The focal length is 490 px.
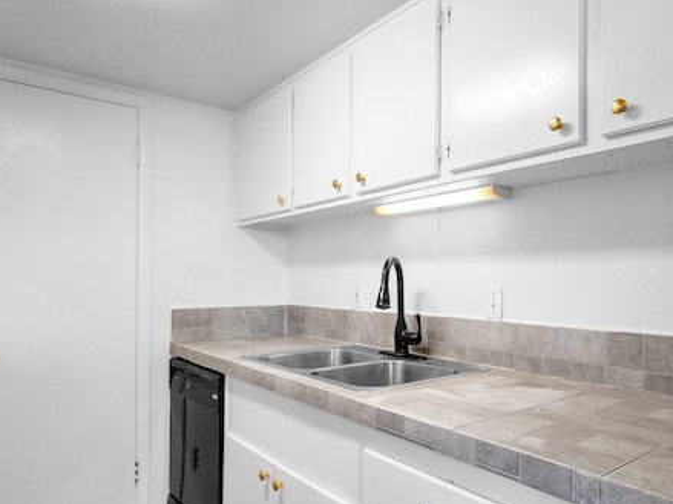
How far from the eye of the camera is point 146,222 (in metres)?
2.53

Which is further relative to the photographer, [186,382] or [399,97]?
[186,382]

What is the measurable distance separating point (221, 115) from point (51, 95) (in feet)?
2.52

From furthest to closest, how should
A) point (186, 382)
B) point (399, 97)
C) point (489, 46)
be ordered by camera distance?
point (186, 382) → point (399, 97) → point (489, 46)

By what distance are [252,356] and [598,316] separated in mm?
1300

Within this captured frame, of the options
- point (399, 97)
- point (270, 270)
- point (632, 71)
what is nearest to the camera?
point (632, 71)

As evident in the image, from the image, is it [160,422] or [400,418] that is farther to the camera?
[160,422]

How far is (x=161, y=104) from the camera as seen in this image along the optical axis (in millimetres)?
2622

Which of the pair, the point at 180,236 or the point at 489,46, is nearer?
the point at 489,46

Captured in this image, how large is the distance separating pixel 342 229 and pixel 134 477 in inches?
61.6

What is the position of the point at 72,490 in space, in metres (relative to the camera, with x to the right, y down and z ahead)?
(-1.17, 1.08, 2.29)

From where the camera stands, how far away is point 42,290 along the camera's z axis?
7.51 ft

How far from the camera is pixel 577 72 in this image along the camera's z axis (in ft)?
3.64

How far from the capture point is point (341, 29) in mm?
1868

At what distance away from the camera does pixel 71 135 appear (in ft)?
7.84

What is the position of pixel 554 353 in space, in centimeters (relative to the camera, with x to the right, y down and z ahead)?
(68, 32, 144)

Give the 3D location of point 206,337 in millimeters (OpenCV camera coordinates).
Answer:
(-673, 455, 2634)

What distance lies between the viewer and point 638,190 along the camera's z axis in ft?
4.22

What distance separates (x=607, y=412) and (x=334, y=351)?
1.31 m

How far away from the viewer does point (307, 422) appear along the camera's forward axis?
1.46 metres

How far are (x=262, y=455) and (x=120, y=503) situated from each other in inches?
45.6

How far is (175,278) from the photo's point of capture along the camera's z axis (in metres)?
2.60

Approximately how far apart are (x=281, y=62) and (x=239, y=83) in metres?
0.34
